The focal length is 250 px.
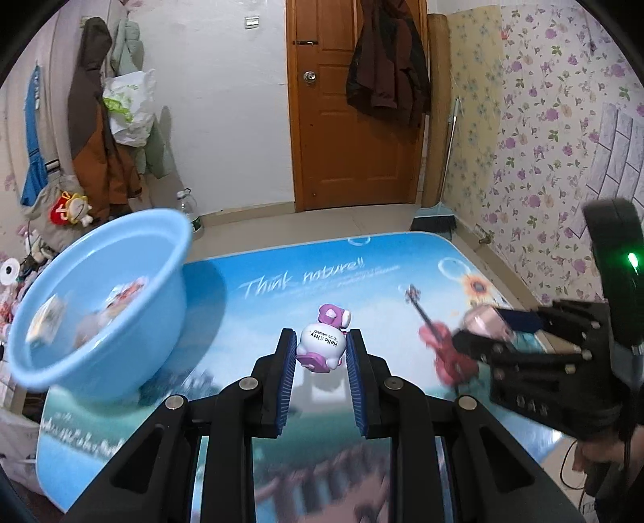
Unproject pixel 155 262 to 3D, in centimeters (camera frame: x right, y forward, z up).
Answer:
(-20.7, 26.0, 1.3)

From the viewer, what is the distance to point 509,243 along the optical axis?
100.9 centimetres

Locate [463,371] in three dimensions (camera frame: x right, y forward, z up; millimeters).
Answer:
(128, 183, -88)

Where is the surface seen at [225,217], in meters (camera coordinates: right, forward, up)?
(-0.645, 1.550, 0.374)

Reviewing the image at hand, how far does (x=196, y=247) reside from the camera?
136.9cm

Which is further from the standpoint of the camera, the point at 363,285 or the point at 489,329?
the point at 363,285

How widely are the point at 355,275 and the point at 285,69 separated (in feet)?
4.582

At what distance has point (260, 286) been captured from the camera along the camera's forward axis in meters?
0.281

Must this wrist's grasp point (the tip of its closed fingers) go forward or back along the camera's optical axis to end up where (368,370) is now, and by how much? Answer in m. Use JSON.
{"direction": "back", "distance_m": 0.043}

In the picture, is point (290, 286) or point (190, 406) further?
point (290, 286)

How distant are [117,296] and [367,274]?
327 mm

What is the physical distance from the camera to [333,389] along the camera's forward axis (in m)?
0.182

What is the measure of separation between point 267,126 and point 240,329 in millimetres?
1394

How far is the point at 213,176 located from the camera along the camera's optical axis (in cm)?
137.2

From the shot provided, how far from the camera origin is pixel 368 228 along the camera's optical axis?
1.480 metres

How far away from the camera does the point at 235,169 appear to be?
138.0cm

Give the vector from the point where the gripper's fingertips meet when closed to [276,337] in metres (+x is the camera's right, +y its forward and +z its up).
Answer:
(-0.041, 0.093, -0.025)

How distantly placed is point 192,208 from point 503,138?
185.1 cm

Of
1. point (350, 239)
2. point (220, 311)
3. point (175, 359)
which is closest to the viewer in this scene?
point (175, 359)

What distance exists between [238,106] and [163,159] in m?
0.518

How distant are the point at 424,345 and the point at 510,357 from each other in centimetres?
10.7

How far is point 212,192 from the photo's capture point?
1.435 metres

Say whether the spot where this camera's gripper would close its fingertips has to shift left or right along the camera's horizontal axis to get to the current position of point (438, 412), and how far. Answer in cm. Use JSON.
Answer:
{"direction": "right", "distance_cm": 3.9}

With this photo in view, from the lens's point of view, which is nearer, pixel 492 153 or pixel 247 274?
pixel 247 274

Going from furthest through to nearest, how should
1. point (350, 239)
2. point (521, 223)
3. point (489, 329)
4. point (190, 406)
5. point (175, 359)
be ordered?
1. point (521, 223)
2. point (350, 239)
3. point (175, 359)
4. point (489, 329)
5. point (190, 406)

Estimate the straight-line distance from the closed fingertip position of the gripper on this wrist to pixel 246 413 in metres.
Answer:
0.069

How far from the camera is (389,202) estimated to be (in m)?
1.736
